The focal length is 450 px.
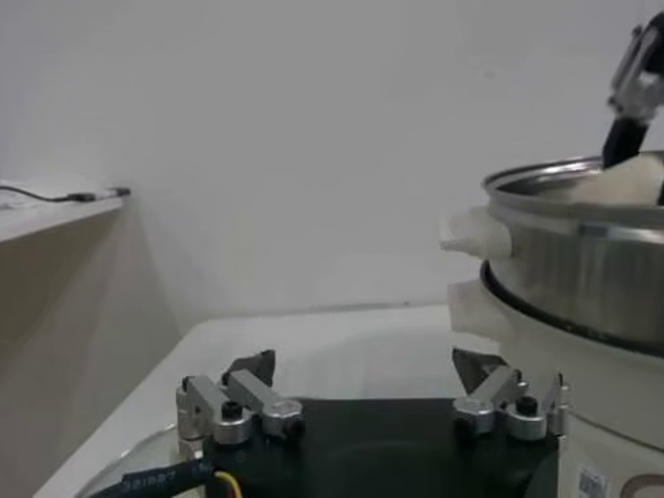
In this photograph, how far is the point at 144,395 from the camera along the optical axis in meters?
0.513

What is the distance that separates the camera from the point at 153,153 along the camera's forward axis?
0.677 m

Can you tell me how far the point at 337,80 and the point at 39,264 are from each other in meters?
0.576

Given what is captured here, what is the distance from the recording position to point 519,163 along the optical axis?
611 mm

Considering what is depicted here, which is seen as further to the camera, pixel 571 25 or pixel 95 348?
pixel 95 348

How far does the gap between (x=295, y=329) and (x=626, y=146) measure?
467mm

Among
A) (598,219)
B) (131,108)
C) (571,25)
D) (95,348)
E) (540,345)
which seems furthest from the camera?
(95,348)

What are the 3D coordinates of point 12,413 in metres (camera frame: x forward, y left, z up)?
(0.838, 0.600, -0.308)

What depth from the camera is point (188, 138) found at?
664 mm

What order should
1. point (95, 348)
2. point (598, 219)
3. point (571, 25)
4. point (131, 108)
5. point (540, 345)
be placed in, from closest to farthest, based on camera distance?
point (598, 219)
point (540, 345)
point (571, 25)
point (131, 108)
point (95, 348)

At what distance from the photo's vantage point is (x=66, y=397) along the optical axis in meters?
0.814

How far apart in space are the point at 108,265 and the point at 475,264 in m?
0.585

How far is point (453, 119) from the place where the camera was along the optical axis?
0.609m

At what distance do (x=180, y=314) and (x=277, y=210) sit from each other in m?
0.247

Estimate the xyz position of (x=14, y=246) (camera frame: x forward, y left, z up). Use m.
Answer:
(0.746, 0.529, 0.003)

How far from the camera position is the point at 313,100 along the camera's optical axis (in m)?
0.627

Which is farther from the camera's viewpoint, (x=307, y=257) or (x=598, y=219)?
(x=307, y=257)

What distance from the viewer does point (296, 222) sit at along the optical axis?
0.675 m

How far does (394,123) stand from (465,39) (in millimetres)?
140

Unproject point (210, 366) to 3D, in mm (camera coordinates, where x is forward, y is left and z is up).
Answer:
(569, 155, -149)

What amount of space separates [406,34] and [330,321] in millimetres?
411

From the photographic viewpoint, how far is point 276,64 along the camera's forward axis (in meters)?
0.621
